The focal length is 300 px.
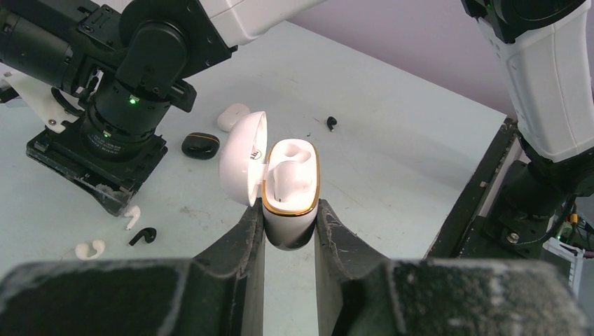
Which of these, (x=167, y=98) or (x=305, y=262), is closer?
(x=167, y=98)

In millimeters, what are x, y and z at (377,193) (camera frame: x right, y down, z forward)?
(114, 36, 441)

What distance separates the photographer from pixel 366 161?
48.7 cm

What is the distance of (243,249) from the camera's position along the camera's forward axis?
8.5 cm

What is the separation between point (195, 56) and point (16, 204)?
342 millimetres

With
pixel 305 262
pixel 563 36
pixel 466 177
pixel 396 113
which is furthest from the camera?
pixel 396 113

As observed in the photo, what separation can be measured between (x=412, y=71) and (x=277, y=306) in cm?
66.7

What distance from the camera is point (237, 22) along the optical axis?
200 millimetres

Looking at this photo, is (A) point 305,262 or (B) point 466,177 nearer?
(A) point 305,262

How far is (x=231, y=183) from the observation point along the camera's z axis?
108 millimetres

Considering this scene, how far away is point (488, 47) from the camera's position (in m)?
0.632

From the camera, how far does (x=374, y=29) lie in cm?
76.5

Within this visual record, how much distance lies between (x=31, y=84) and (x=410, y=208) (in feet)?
1.480

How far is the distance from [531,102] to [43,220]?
0.546 metres

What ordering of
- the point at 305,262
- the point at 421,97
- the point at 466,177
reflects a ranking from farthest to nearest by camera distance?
the point at 421,97
the point at 466,177
the point at 305,262

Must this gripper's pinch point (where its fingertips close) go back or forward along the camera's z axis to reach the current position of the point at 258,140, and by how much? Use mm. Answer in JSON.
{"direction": "back", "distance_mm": 23}

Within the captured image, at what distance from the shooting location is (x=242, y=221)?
11.1 cm

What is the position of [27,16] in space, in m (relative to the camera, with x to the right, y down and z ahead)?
(-0.188, -0.105, 0.207)

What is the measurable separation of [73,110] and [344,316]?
1.103 ft

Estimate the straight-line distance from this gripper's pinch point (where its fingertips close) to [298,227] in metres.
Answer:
0.036

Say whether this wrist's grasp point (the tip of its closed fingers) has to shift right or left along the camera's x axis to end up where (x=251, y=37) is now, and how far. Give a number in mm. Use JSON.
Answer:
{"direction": "left", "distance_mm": 31}

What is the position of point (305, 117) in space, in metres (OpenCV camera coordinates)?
(0.012, -0.093, 0.554)

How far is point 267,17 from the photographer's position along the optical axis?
20.3 centimetres

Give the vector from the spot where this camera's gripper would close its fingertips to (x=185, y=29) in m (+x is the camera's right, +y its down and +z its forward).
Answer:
(-0.074, -0.112, 0.052)

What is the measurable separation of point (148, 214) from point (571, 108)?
47.1 cm

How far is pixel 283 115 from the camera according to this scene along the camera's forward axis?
552 mm

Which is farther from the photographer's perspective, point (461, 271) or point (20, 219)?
point (20, 219)
